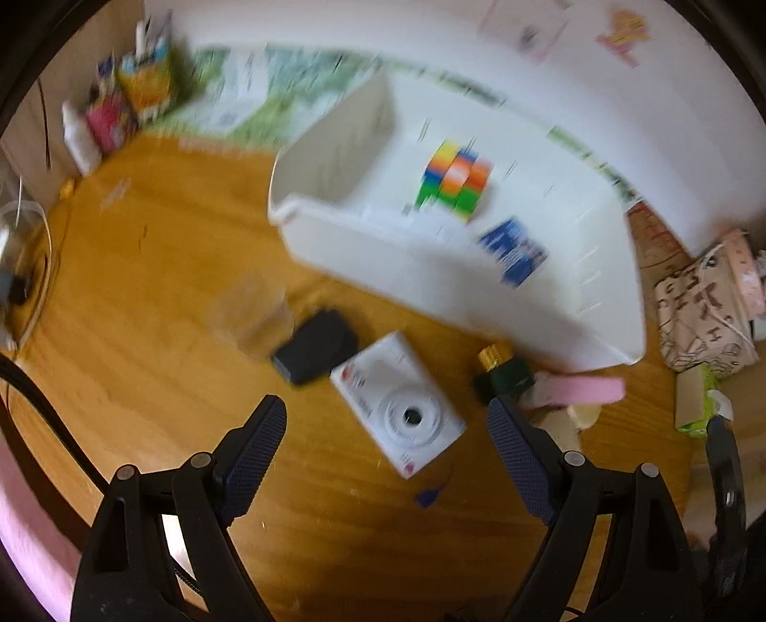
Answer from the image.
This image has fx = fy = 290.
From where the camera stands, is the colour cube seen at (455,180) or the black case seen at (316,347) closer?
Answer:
The black case, by the look of it.
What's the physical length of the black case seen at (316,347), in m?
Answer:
It comes to about 0.058 m.
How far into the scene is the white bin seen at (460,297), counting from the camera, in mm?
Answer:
Somewhere near 178 mm.
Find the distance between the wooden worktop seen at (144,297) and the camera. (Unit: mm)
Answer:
Close to 197 mm.
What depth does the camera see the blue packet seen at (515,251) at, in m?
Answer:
I'd say 0.236 m.
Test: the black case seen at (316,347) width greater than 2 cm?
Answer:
yes
